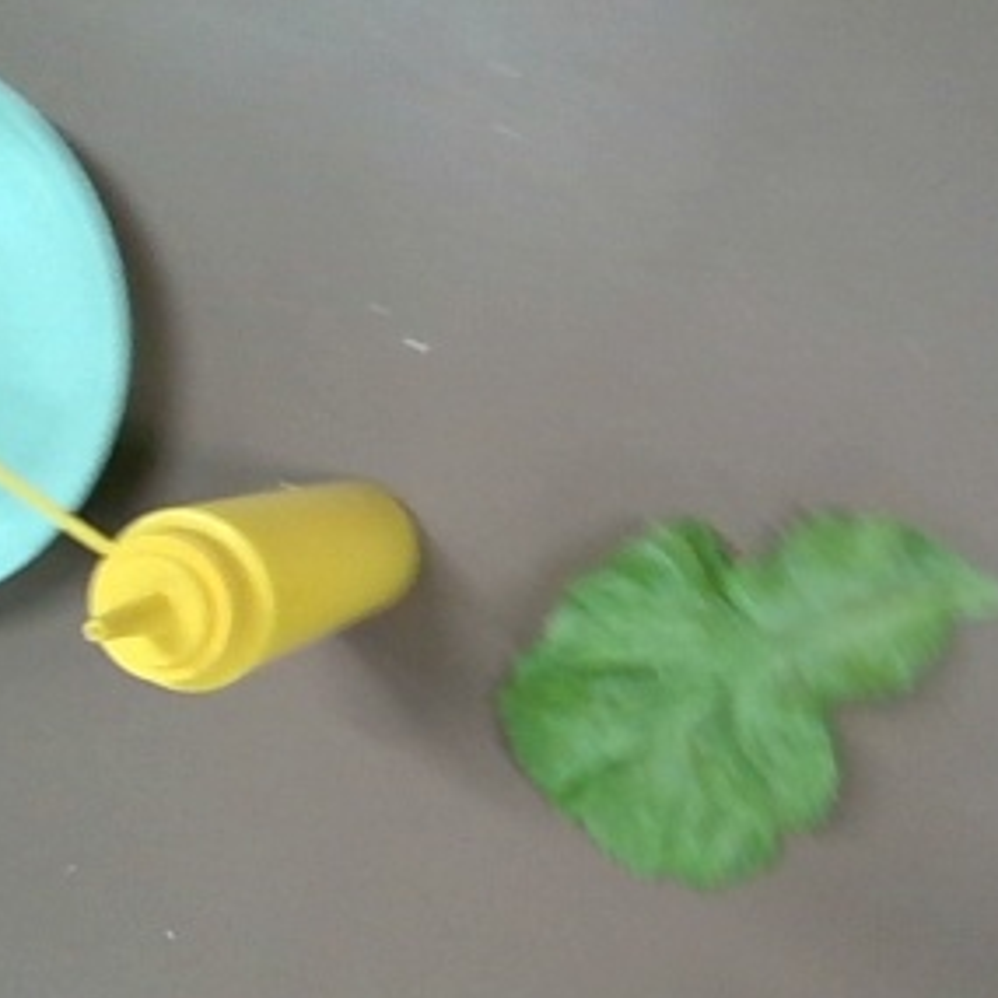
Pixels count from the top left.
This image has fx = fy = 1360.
For the leaf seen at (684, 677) to end up at the yellow squeeze bottle, does it shift right or left?
left
Can you confirm whether the leaf is wider than 7cm?
yep
